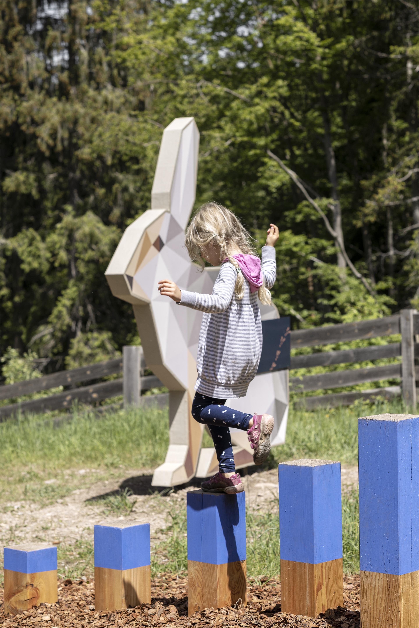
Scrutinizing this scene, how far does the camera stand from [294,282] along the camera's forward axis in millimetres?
29391

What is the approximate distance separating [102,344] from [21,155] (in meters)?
6.40

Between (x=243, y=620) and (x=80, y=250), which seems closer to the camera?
(x=243, y=620)

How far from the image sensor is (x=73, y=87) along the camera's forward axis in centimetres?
3316

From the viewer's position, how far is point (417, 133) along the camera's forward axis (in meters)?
25.2

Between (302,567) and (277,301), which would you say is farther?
(277,301)

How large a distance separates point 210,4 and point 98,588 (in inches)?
916

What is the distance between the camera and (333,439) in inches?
494

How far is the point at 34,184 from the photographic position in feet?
111

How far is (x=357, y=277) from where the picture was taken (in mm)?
27781

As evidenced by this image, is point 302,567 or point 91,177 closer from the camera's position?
point 302,567

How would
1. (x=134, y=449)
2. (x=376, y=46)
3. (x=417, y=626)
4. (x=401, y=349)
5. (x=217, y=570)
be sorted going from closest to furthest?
(x=417, y=626) → (x=217, y=570) → (x=134, y=449) → (x=401, y=349) → (x=376, y=46)

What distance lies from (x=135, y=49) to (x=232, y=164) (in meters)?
3.53

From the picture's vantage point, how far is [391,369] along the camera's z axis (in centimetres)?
1683

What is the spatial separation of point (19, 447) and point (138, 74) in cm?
1929

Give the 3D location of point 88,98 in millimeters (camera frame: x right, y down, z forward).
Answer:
(-3097, -5513, 31984)

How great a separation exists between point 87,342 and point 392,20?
12005 millimetres

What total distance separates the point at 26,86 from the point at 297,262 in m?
9.09

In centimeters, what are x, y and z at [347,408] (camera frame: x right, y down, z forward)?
(183, 126, 1670)

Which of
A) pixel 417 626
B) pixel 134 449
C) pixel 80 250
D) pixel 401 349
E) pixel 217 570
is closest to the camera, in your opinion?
pixel 417 626

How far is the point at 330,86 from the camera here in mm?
28125

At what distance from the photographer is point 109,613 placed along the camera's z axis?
17.7 ft

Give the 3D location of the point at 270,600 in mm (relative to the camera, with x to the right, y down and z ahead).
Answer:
(281, 1312, 5734)
